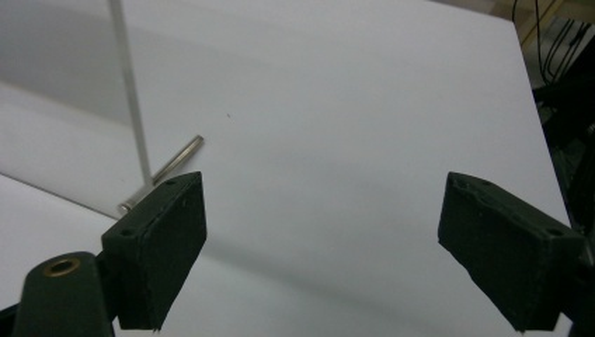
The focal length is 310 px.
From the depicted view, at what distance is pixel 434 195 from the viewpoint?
191 millimetres

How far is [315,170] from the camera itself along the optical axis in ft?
0.64

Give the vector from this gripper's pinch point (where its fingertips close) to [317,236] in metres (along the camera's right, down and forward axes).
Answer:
(0.002, 0.030, 0.053)

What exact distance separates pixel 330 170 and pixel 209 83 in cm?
12.1

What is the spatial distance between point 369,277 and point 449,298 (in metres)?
0.04

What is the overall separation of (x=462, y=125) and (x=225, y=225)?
0.633ft

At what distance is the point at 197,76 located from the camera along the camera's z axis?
243mm

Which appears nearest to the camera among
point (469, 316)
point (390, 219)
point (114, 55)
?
point (469, 316)

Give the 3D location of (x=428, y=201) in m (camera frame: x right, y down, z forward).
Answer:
(0.081, 0.021, 0.188)

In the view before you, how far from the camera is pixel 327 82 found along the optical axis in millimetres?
255

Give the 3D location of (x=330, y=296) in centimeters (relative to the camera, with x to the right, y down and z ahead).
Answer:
(1.6, 6.2, 14.7)

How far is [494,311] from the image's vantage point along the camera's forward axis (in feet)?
0.49

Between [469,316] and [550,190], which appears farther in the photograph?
[550,190]

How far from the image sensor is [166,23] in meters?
0.29

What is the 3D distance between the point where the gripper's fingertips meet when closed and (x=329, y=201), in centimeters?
7.0

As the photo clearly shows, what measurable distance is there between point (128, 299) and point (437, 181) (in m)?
0.19

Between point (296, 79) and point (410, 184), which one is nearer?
point (410, 184)

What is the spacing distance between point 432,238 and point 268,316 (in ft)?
0.33

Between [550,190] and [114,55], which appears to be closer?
[550,190]

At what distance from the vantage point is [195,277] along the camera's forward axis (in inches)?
5.72

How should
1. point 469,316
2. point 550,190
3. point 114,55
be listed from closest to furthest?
point 469,316, point 550,190, point 114,55

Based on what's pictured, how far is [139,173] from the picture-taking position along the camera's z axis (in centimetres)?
18.0

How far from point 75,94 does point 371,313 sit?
0.24m

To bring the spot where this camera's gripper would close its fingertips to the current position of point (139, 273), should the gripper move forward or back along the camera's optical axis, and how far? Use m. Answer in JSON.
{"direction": "back", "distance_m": 0.050}

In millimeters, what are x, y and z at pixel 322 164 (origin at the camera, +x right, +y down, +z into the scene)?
(16, -2, 198)

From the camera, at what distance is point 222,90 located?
9.25 inches

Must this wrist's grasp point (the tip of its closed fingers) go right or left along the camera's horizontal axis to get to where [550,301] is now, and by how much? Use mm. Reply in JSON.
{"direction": "right", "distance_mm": 46}
